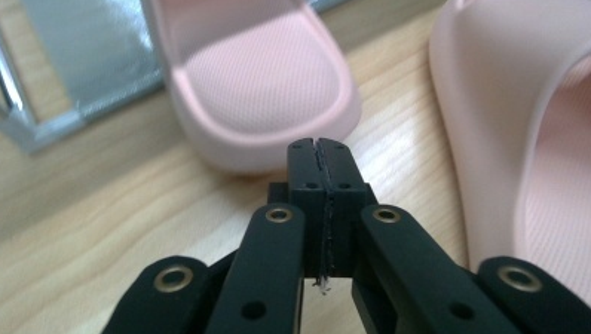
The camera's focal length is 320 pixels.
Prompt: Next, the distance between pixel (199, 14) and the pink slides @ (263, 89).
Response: 2.8 inches.

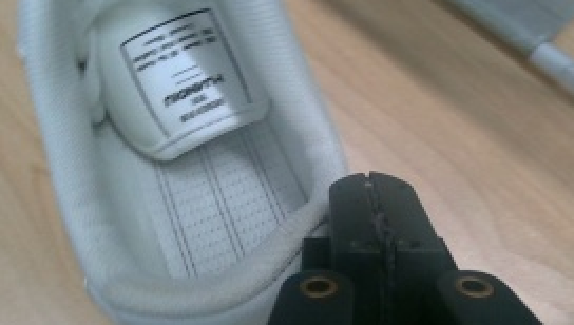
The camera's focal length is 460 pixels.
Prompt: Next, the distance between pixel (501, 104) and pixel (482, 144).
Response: 0.9 inches.

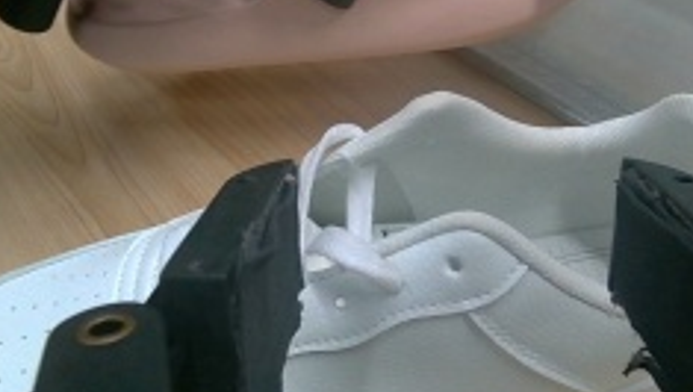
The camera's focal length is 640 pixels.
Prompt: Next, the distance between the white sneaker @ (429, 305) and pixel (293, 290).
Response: 2.8 inches.

